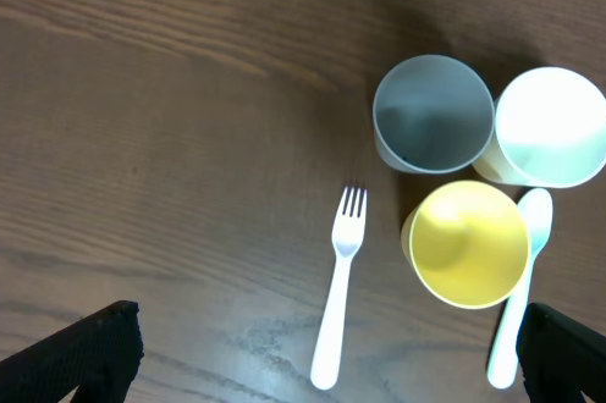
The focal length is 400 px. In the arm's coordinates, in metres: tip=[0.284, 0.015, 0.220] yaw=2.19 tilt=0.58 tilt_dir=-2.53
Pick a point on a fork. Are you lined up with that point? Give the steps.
Fork: at (350, 219)
Spot straight below the gripper: (321, 258)
Offset right in the picture ≈ 0.023 m
Offset up in the picture ≈ 0.032 m
Picture right, in the arm's axes = (cos(yaw), sin(yaw)) = (cos(2.19), sin(2.19)) = (-0.580, 0.814)
Picture up, in the arm's axes = (-sin(yaw), cos(yaw)) = (-0.814, -0.580)
Move = offset right × picture right + offset up × picture up = 0.023 × (-0.580, 0.814) + 0.032 × (-0.814, -0.580) = (-0.039, 0.000) m
New position = tip + move = (0.284, 0.015) + (-0.039, 0.000) = (0.245, 0.015) m
Length of the move = √((-0.039)² + 0.000²) = 0.039 m
Lined up (within 0.02 m)? 0.039 ≥ 0.02, so no
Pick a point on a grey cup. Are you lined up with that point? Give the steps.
Grey cup: at (434, 109)
Spot straight below the gripper: (321, 258)
Offset right in the picture ≈ 0.088 m
Offset up in the picture ≈ 0.119 m
Picture right, in the arm's axes = (cos(yaw), sin(yaw)) = (cos(2.19), sin(2.19)) = (-0.580, 0.814)
Picture up, in the arm's axes = (-sin(yaw), cos(yaw)) = (-0.814, -0.580)
Move = offset right × picture right + offset up × picture up = 0.088 × (-0.580, 0.814) + 0.119 × (-0.814, -0.580) = (-0.148, 0.003) m
New position = tip + move = (0.284, 0.015) + (-0.148, 0.003) = (0.136, 0.018) m
Length of the move = √((-0.148)² + 0.003²) = 0.148 m
Lined up (within 0.02 m)? 0.148 ≥ 0.02, so no
